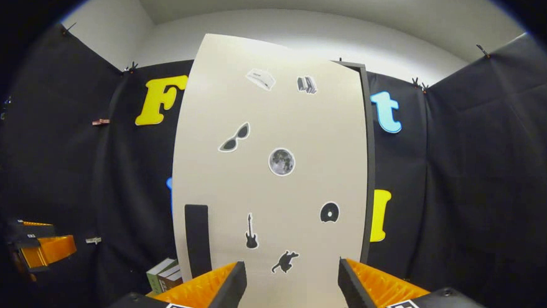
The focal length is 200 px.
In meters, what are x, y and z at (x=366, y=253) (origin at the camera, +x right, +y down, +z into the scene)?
(0.206, 0.248, 0.360)

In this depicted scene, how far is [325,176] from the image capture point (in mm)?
360

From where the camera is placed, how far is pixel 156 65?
0.958 m

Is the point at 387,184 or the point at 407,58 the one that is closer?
the point at 387,184

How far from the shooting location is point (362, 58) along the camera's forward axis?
3.591ft

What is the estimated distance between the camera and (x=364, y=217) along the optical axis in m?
0.373

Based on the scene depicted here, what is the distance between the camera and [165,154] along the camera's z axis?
88.0 cm

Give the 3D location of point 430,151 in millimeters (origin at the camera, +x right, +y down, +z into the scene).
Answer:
(954, -48, 953)

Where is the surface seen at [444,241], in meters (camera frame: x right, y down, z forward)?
(0.926, 0.514, 0.689)

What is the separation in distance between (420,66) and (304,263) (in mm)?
1674

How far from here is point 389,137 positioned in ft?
3.181

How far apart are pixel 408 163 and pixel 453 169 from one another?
287mm

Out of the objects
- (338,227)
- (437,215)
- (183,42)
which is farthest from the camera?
(183,42)

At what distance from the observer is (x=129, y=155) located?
2.754 ft

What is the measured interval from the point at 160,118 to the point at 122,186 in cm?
43.5

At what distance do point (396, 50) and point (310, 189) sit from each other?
4.960 ft

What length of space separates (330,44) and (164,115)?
1.108 meters

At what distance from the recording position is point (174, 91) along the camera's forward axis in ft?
3.140

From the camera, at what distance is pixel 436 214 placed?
0.810 m

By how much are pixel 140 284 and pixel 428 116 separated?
2.115 meters

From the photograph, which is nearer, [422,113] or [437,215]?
[437,215]

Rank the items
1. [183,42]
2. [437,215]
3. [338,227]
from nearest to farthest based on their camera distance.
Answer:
[338,227] → [437,215] → [183,42]

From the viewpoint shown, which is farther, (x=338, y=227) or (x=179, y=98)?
(x=179, y=98)
